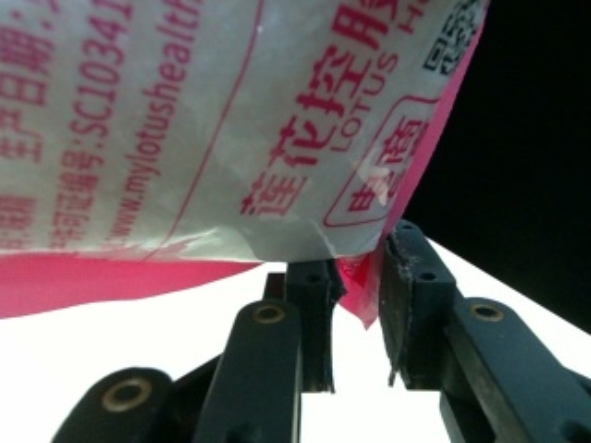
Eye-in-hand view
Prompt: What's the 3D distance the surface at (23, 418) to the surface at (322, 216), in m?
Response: 0.143 m

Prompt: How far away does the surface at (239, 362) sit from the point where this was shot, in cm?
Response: 6.0 cm

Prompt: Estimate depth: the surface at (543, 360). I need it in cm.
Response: 5.7 cm

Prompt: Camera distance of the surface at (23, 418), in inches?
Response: 5.8 in

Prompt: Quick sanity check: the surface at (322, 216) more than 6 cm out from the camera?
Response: Yep

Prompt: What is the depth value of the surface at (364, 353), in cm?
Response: 19.9 cm

